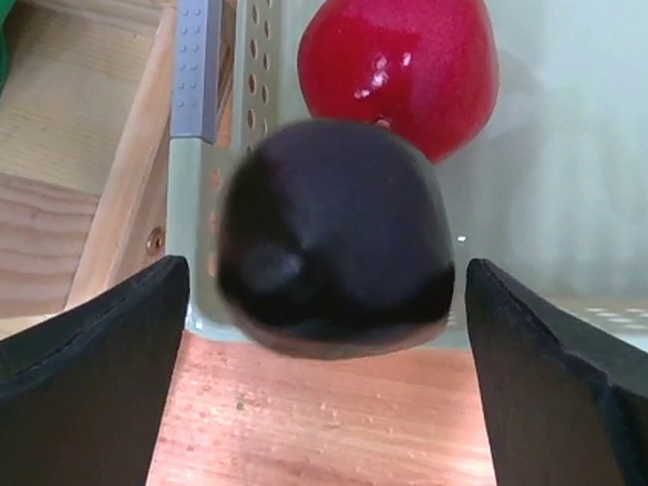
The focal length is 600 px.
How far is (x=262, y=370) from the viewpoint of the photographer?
0.272 metres

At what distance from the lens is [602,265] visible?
24.5cm

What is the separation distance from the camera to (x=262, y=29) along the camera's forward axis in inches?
9.87

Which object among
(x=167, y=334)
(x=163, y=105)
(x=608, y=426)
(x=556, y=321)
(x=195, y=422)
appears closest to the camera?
(x=608, y=426)

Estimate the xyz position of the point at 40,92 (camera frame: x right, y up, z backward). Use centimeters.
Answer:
(-13.9, 7.4, -29.3)

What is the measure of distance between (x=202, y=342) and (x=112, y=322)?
17.3 cm

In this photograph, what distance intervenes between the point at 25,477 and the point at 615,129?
24.6 cm

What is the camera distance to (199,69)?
7.72 inches

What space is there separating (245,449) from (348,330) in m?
0.150

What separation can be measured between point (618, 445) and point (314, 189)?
0.093 meters

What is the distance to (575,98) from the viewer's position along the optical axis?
0.250 meters

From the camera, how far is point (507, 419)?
0.386 ft

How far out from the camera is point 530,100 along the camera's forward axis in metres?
0.254

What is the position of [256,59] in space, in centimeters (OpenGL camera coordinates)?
(-2.8, 7.7, -24.5)

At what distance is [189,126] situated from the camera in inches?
7.71

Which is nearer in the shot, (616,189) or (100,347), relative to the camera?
(100,347)

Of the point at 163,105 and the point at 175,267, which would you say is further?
the point at 163,105

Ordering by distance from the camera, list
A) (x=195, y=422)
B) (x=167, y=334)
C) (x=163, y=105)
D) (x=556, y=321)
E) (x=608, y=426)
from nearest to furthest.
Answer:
(x=608, y=426) < (x=556, y=321) < (x=167, y=334) < (x=163, y=105) < (x=195, y=422)

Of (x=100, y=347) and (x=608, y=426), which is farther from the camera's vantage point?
(x=100, y=347)

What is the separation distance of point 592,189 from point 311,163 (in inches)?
5.96

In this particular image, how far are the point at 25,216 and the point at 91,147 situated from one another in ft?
0.323

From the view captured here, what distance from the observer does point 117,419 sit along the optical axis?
0.113m

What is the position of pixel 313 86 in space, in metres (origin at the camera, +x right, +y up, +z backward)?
(-0.004, 0.058, -0.219)
